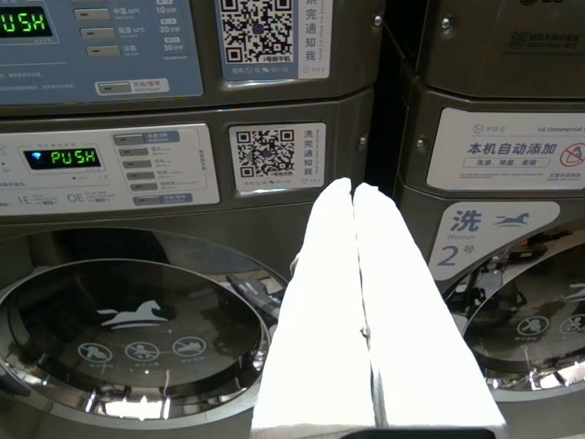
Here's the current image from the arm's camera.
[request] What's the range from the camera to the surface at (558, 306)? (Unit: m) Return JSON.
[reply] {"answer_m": 0.754}
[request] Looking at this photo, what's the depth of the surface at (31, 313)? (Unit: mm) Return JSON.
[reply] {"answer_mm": 695}
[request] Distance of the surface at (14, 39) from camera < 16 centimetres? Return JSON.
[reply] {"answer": false}
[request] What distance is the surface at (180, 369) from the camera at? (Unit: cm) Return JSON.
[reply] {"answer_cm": 80.5}
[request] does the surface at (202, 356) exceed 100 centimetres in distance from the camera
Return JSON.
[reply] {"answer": false}
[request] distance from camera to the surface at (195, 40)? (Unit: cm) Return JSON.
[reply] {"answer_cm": 41.1}
